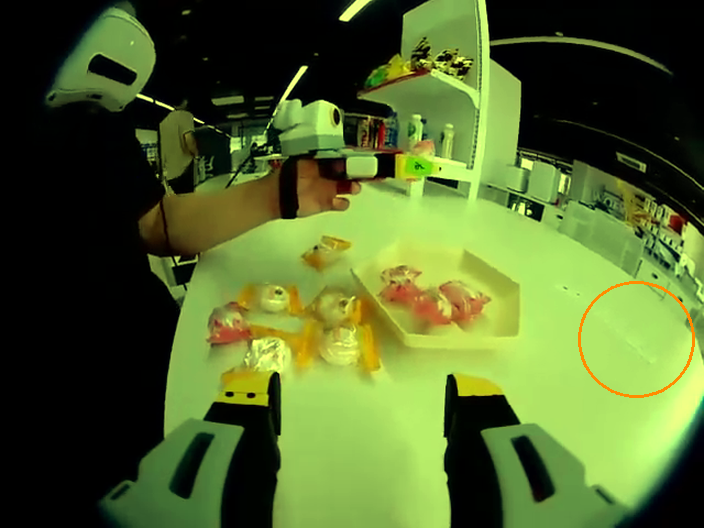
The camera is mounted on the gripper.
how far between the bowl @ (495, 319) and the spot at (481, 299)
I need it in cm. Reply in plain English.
They're about 3.6 centimeters apart.
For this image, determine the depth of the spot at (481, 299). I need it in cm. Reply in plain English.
The camera is 23.0 centimeters from the spot at (481, 299).
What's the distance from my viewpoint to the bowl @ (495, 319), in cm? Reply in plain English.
Somewhere near 23.5 centimeters.
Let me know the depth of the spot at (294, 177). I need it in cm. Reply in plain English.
Maybe 25.1 centimeters.
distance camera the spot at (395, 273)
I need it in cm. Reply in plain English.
Its depth is about 27.1 centimeters.
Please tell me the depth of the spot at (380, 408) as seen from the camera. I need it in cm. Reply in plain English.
Estimated at 14.7 centimeters.
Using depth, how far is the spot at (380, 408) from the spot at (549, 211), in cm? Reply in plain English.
Approximately 234.9 centimeters.
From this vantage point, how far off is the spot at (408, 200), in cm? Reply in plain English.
It's about 76.5 centimeters away.
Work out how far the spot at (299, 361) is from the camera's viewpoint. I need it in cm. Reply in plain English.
The spot at (299, 361) sits about 17.0 centimeters away.
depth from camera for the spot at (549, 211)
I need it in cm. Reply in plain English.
About 160.8 centimeters.
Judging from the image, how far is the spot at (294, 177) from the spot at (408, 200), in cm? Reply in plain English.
Close to 57.9 centimeters.
